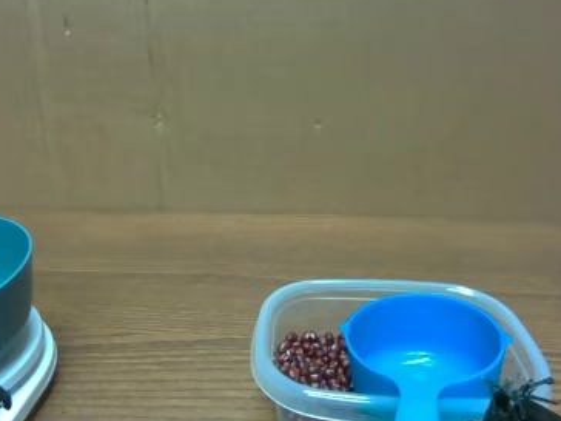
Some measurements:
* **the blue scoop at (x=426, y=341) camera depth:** 33cm
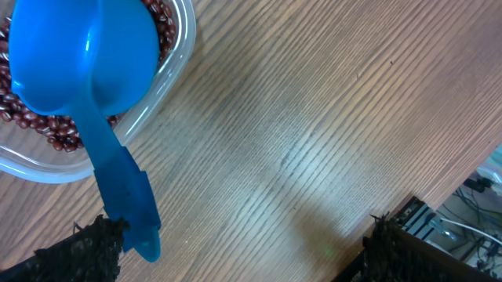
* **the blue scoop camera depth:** 12cm
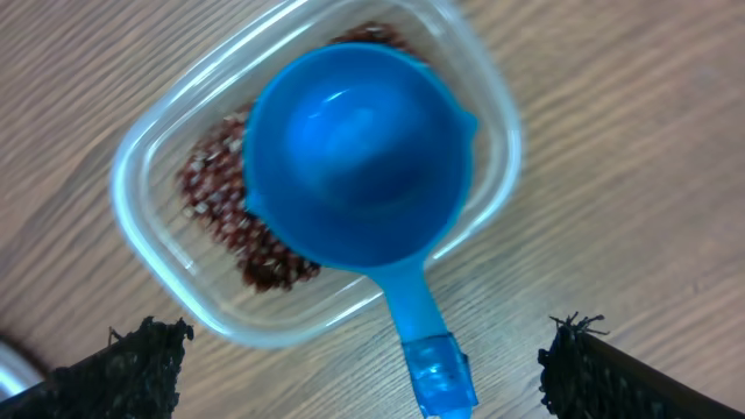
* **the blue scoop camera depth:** 19cm
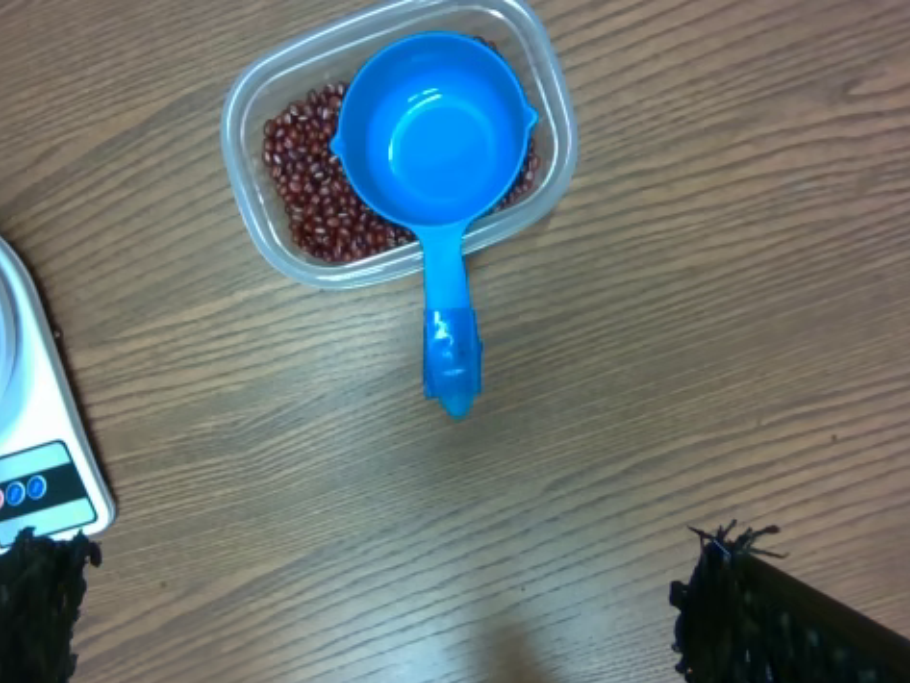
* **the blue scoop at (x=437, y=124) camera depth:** 32cm
